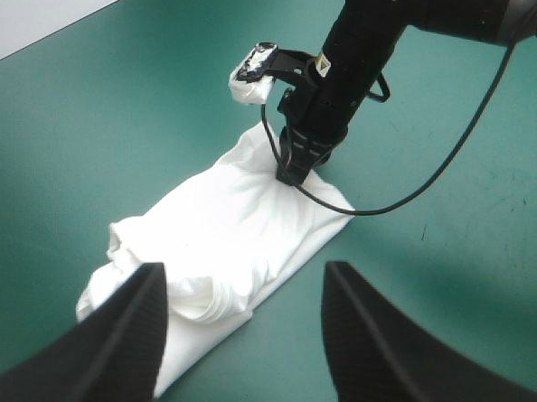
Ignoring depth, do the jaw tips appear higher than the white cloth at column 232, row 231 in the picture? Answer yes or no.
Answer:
No
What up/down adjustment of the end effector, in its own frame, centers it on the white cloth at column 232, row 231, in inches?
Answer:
down: 6.1
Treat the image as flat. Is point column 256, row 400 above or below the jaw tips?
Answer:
Below
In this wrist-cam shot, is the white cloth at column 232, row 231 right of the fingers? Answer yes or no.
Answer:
No
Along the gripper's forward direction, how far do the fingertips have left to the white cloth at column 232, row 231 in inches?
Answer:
12.8
